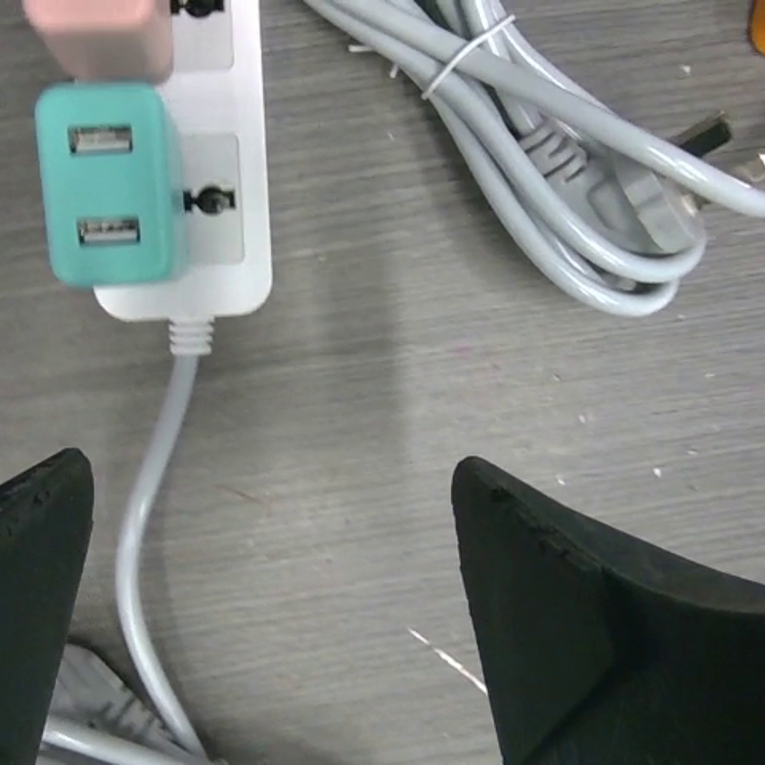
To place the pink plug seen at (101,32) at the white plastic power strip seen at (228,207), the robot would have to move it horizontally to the right in the image.
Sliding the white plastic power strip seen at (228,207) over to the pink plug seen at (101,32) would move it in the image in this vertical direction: up.
